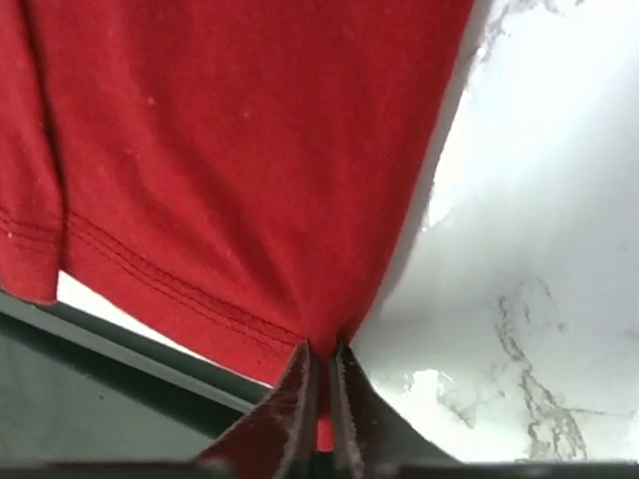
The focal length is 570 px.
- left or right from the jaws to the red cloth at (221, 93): Left
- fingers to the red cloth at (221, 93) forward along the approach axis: 3.1 centimeters
